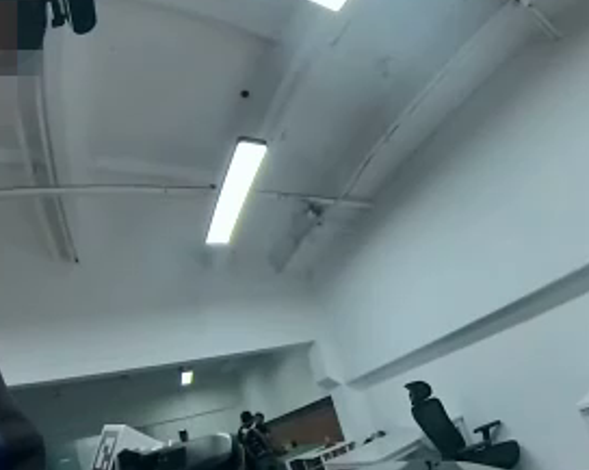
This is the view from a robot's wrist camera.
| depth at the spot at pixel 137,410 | 5.19 meters |
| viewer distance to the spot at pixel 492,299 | 1.91 meters |
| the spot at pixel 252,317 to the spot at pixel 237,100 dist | 2.30 meters |
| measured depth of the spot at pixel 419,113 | 2.43 meters |
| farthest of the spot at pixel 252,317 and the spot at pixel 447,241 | the spot at pixel 252,317 |
